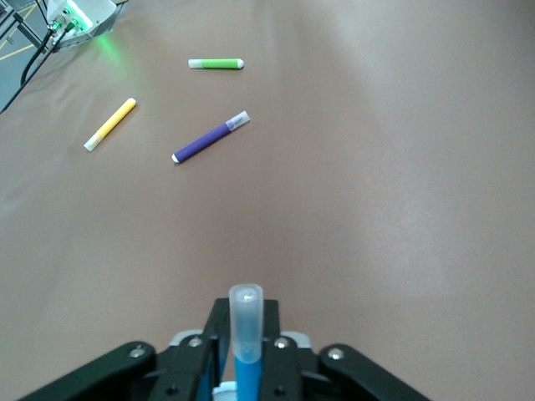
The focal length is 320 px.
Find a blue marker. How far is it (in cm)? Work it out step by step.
Pixel: (236, 121)
Opposite edges: (173, 160), (247, 114)
Size in the image = √((247 − 173)² + (160 − 114)²) = 87 px
Physical size ≈ 13.2 cm
Depth = focal length × physical size / size in the image = 320 × 13.2 / 87 = 48.6 cm
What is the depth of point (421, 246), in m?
0.304
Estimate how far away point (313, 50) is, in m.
0.537
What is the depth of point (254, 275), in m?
0.346
